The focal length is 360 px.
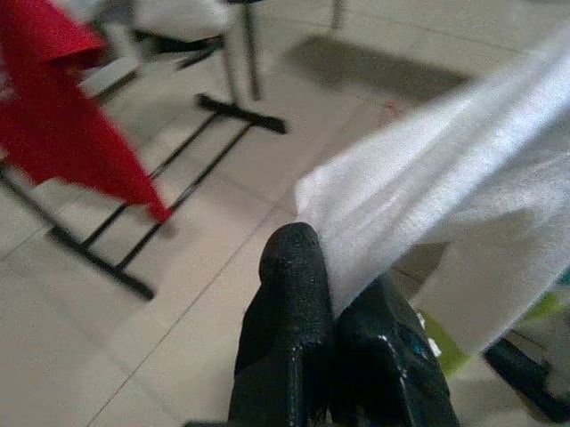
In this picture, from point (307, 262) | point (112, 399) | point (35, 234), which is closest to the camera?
point (307, 262)

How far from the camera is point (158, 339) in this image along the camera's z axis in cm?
82.3

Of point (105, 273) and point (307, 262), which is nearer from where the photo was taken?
point (307, 262)

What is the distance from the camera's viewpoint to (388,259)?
6.9 cm

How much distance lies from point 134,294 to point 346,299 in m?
0.910

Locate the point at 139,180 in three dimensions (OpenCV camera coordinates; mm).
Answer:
(-303, -69, 737)

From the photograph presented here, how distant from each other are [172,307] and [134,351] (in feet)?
0.404

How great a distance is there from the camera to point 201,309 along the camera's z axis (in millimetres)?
849

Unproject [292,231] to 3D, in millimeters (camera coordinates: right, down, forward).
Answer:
(1, 4, 79)

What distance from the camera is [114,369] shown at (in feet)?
2.619

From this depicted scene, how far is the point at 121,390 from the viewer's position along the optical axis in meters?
0.780

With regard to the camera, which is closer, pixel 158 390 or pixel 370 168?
pixel 370 168

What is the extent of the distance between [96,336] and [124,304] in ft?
0.292

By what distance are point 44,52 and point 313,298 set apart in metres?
0.575

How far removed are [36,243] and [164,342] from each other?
468mm

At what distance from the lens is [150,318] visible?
0.843 metres

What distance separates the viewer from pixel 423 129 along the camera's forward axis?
0.096m

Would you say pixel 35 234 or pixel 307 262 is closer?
pixel 307 262

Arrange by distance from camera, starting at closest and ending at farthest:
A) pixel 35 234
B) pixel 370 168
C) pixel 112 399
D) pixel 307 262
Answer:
pixel 307 262
pixel 370 168
pixel 112 399
pixel 35 234

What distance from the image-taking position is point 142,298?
868 millimetres

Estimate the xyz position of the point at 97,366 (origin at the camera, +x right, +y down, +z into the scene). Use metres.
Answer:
(-0.424, 0.343, 0.802)

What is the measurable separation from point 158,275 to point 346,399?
0.906 m

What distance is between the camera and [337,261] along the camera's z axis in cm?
7.4
